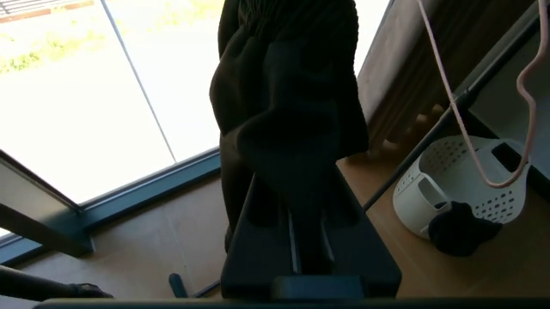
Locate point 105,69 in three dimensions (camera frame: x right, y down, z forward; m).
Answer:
(-0.487, -0.250, 0.814)

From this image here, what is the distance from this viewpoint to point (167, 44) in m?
0.834

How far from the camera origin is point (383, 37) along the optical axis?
92.8cm

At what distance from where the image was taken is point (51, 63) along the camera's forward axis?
0.731 m

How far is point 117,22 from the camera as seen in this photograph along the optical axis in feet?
2.385

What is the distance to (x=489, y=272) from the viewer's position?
3.891 ft

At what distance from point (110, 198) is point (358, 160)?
45.39 inches

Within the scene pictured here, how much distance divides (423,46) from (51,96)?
3.695 ft

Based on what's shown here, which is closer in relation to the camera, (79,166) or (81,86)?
(81,86)

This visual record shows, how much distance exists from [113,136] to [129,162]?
0.567 feet

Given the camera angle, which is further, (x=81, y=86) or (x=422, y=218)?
(x=422, y=218)

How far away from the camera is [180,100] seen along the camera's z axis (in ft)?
3.380

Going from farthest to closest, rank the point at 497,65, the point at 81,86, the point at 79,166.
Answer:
the point at 79,166
the point at 81,86
the point at 497,65

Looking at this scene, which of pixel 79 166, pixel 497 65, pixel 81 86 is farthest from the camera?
pixel 79 166

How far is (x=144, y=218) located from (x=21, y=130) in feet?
1.818

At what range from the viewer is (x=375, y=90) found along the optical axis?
3.341ft

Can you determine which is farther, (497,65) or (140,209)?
(140,209)

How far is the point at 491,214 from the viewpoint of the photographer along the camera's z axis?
110.9 cm

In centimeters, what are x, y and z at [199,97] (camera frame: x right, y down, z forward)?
(-27.1, -21.8, 105.4)

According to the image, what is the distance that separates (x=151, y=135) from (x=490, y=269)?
1.531 m

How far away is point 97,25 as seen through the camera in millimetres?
710

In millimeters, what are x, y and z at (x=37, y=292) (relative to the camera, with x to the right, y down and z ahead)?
(-215, 126, 255)

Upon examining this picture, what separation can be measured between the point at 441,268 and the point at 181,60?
4.233 ft
